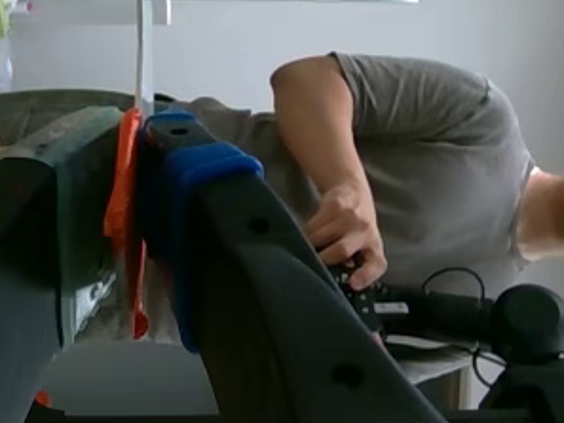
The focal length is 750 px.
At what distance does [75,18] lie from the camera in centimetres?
220.9

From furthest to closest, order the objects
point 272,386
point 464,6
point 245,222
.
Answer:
point 464,6, point 245,222, point 272,386

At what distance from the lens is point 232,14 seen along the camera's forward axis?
242.4 centimetres

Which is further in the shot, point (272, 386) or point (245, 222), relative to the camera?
point (245, 222)

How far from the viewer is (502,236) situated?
107.4cm

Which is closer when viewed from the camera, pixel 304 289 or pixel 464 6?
pixel 304 289

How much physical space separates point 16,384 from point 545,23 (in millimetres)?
2678

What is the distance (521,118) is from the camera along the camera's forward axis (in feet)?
8.57

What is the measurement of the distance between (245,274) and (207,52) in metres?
2.44

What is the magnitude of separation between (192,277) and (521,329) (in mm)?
983

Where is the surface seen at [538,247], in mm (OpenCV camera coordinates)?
(356, 47, 1094)

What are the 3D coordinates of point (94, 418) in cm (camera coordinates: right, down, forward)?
(-22.6, 24.6, 90.8)

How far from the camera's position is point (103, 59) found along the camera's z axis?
7.573ft

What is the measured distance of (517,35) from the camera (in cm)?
252.5

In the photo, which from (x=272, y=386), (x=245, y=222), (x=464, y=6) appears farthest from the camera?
(x=464, y=6)

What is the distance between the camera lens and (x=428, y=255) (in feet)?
3.47

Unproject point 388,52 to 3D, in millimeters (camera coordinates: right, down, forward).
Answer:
(356, -539, 2509)

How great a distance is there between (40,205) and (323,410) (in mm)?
48

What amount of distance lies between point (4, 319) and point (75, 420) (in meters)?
0.87

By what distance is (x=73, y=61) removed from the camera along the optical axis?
2.30m

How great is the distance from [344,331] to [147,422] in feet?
2.91

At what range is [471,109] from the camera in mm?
993
